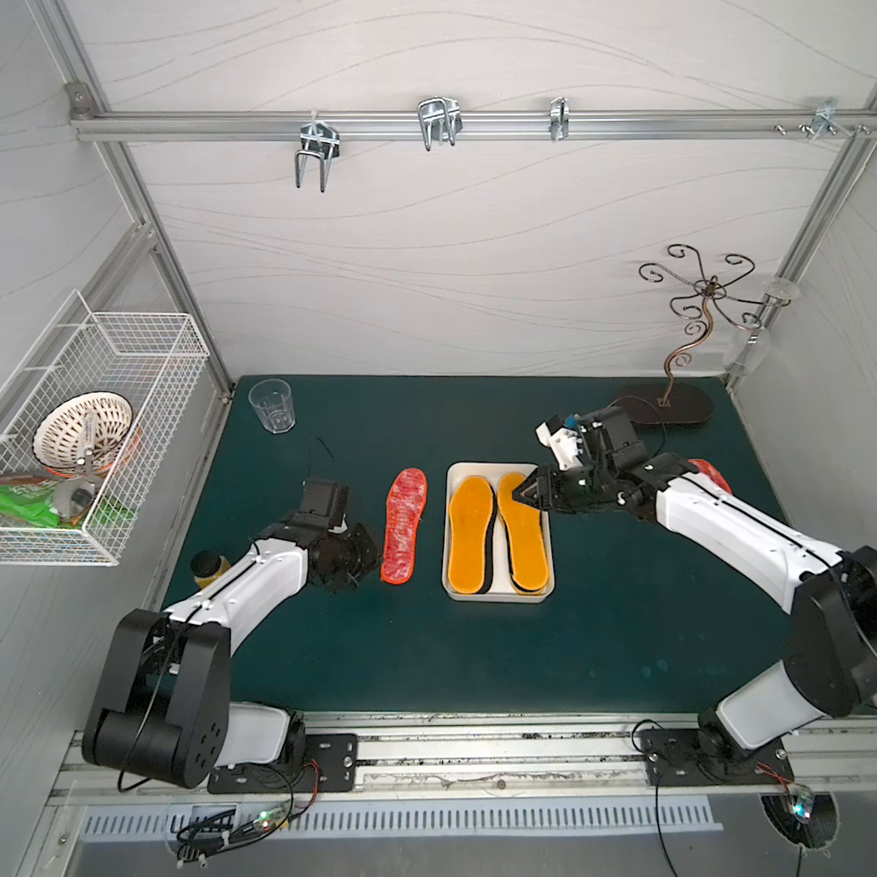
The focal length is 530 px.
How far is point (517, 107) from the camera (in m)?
0.836
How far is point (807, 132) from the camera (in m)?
0.805
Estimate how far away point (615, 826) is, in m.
0.712
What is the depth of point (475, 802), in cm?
72.7
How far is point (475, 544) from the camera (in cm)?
95.4
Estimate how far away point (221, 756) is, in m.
0.465
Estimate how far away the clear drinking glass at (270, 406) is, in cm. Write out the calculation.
Actual size ~ 12.0 cm
Endpoints: (268, 378), (273, 434)
Apparent size = sqrt((273 - 268)**2 + (434 - 378)**2) = 56 px
Distance = focal length * actual size / apparent size = 530 * 12.0 / 56 = 113.6 cm
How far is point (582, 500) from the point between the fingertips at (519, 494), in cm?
13.2
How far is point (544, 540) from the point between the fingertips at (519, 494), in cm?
13.9
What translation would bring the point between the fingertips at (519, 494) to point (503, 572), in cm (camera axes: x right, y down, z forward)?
-2.1, 14.4, 7.0
